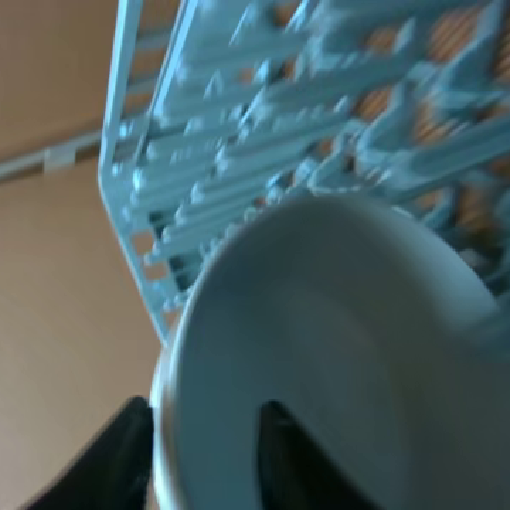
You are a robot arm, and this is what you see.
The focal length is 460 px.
Prompt: Looking at the gripper, is the round plate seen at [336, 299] off to its left or its right? Answer in a sentence.
Response: In this image, the round plate sits on the gripper's right.

